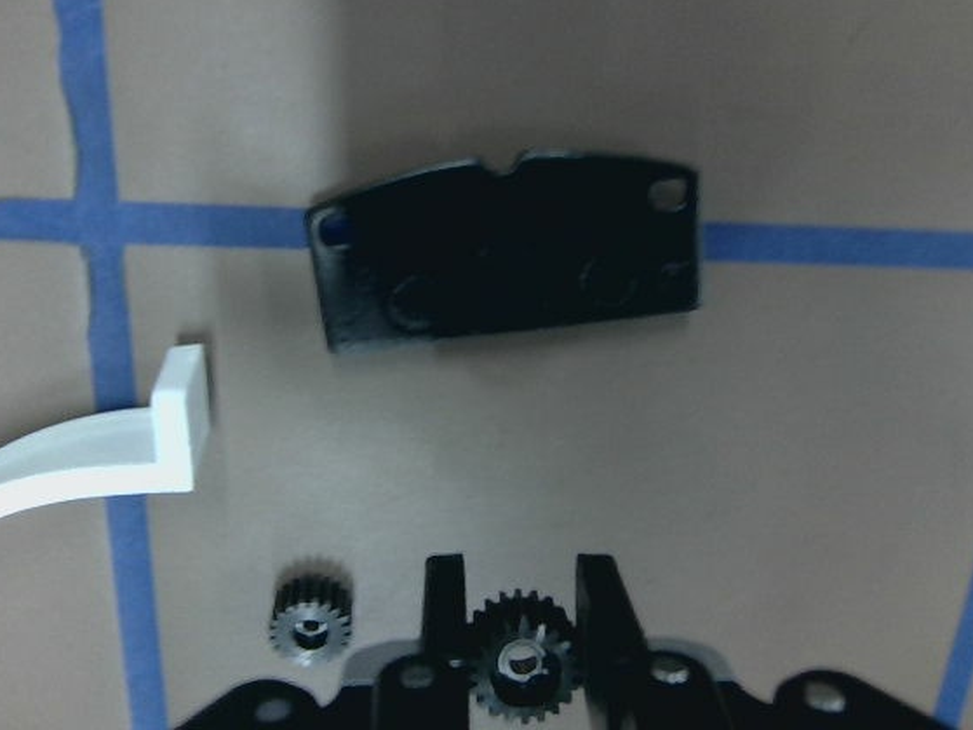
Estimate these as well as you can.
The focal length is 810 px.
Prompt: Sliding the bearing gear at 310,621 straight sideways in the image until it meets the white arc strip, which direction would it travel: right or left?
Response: left

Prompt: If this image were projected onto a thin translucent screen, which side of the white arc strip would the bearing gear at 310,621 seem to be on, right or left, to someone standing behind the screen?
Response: left

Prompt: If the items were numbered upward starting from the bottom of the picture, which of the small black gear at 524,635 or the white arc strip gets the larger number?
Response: the white arc strip

